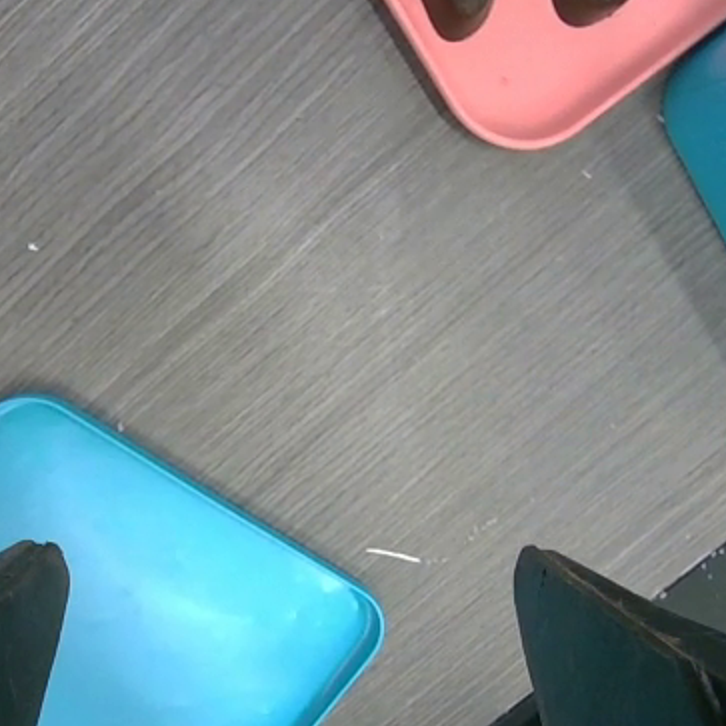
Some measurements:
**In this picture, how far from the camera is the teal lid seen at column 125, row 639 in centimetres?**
roughly 33 cm

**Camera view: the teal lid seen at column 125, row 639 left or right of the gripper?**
left

